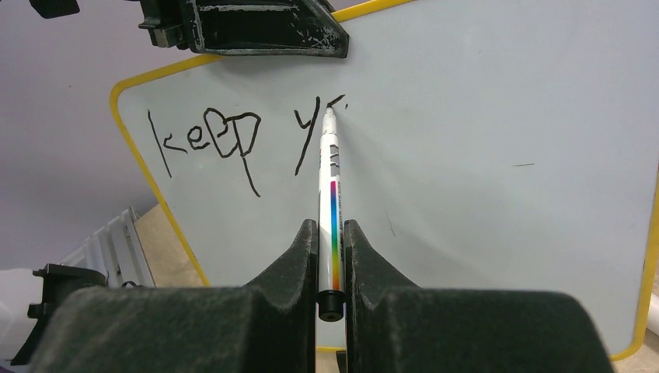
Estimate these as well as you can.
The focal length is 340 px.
Q: Depth estimate for the point at <263, 40>, please. In metres, please. Return JSON.
A: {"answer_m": 0.188}
Q: camera to the point at <519, 69> distance pls
In metres, please. Return JSON.
A: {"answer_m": 0.174}
Q: Relative to the camera, is the point at <336, 217> farther off than the point at <360, 112>? Return JSON.
A: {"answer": false}
Q: If I'm looking through this camera, how far away is the point at <611, 217>? In metres, please. Return JSON.
A: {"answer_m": 0.195}
Q: Quick sanity check: the point at <482, 196> more than 0.1 m out from the camera? Return JSON.
A: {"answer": true}
Q: I need the actual distance from the point at <611, 217> to the point at <360, 112>, not the on-screen one. In metres, please. Return JSON.
A: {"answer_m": 0.160}
